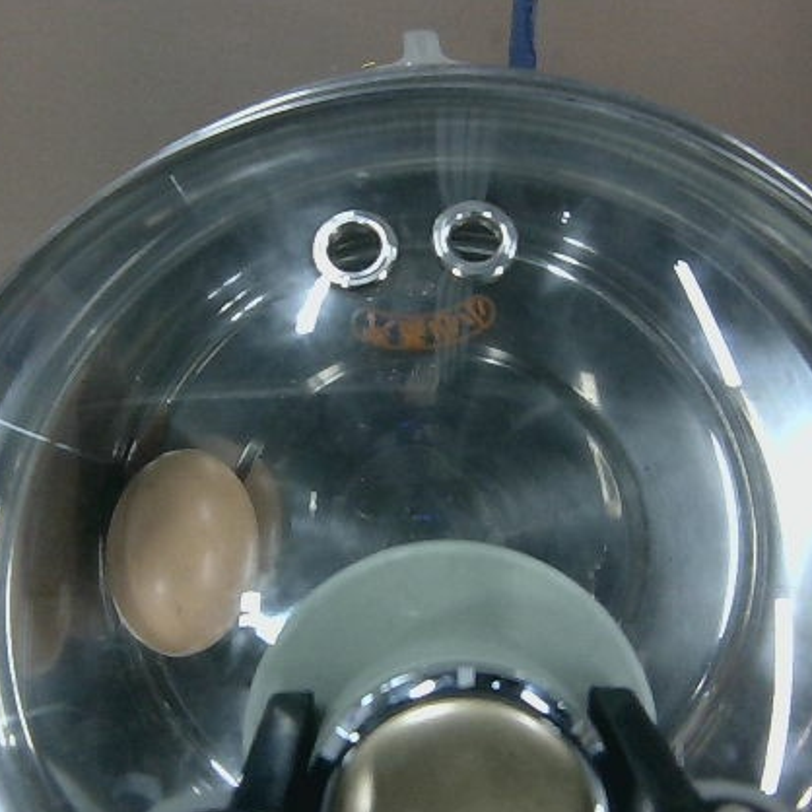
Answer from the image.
1. To hold on to the small tan-brown oval egg located at column 179, row 548 with a single half-width crop, which side should I cut away, right or left?
Options: right | left
right
2. If one person said the lid is left of the small tan-brown oval egg located at column 179, row 548 and another said the small tan-brown oval egg located at column 179, row 548 is left of the lid, which claim would be wrong, the second claim or the first claim?
Options: the second claim | the first claim
the first claim
